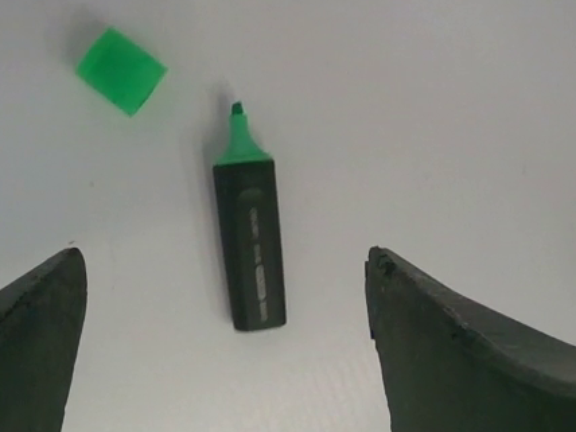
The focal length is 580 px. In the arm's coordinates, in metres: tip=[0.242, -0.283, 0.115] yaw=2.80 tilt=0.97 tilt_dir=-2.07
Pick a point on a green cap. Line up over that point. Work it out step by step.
Green cap: at (120, 69)
Going straight down, the gripper lands at: (173, 249)
Gap right in the picture ≈ -0.024 m
Gap up in the picture ≈ 0.075 m
Picture right, in the arm's axes = (cos(yaw), sin(yaw)) = (cos(2.80), sin(2.80)) = (-0.942, 0.335)
Picture up, in the arm's axes = (-sin(yaw), cos(yaw)) = (-0.335, -0.942)
Move = gap right * picture right + gap up * picture up = -0.024 * (-0.942, 0.335) + 0.075 * (-0.335, -0.942) = (-0.003, -0.079) m
New position = tip + move = (0.242, -0.283) + (-0.003, -0.079) = (0.239, -0.362) m
Length of the move = sqrt((-0.003)^2 + (-0.079)^2) = 0.079 m
Already lined up (within 0.02 m)? 0.079 >= 0.02, so no
